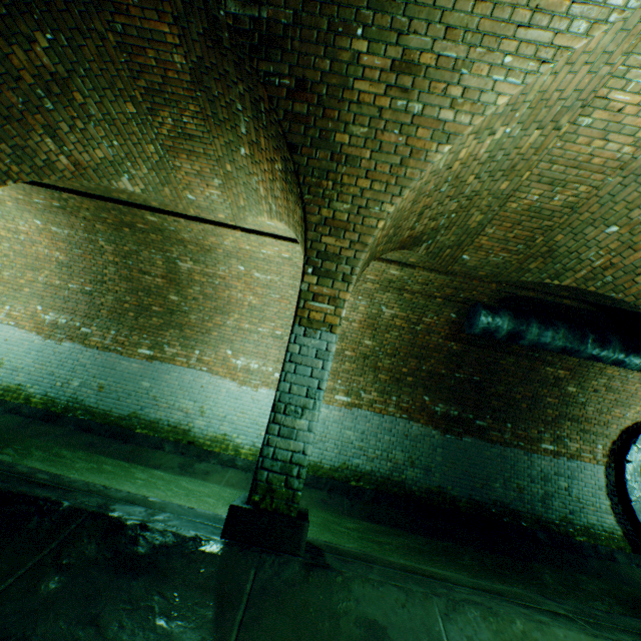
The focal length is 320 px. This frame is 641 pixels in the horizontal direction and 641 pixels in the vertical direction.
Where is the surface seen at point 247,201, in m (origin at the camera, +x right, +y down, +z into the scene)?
(-1.22, -1.99, 5.37)

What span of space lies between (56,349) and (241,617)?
8.60 metres

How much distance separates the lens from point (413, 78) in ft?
9.71

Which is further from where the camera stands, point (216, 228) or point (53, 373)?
point (53, 373)

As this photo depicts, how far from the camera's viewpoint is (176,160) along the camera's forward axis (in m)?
5.03

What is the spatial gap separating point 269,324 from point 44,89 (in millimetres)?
5458

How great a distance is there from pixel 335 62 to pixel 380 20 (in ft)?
1.56

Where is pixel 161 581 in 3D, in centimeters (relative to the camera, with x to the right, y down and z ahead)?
(-96, 158, 194)

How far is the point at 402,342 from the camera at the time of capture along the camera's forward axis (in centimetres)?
785

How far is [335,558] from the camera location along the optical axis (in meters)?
2.55

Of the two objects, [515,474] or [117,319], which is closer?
[515,474]

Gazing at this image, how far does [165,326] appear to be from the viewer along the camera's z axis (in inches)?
320

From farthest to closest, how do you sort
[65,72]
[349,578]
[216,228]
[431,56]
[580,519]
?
1. [580,519]
2. [216,228]
3. [65,72]
4. [431,56]
5. [349,578]

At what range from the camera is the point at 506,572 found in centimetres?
546

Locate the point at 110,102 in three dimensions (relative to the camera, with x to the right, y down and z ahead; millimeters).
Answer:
(-2742, -2846, 4188)

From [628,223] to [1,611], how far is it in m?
6.52

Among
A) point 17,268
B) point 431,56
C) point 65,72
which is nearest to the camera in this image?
point 431,56

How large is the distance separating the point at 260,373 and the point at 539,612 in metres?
6.36

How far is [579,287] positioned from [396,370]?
4.04m

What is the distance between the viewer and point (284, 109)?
3.21 m

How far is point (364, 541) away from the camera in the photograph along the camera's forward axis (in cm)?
547

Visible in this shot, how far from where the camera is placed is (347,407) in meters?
7.73
